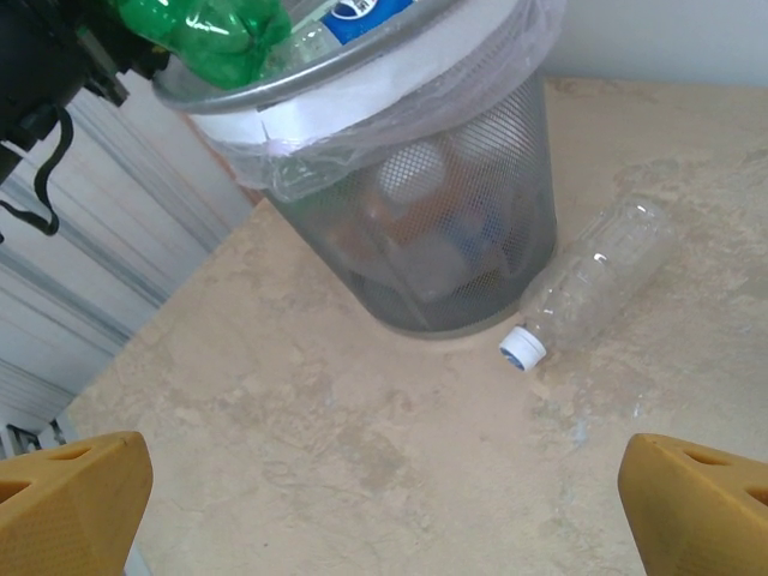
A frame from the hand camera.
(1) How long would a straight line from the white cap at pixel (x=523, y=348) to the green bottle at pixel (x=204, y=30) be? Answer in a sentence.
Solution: The 3D distance between the white cap and the green bottle comes to 28.9 centimetres.
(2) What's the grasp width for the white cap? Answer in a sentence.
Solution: The span of the white cap from edge to edge is 3.0 centimetres.
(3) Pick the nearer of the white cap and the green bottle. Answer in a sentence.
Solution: Looking at the white cap and the green bottle, the camera sits closer to the green bottle.
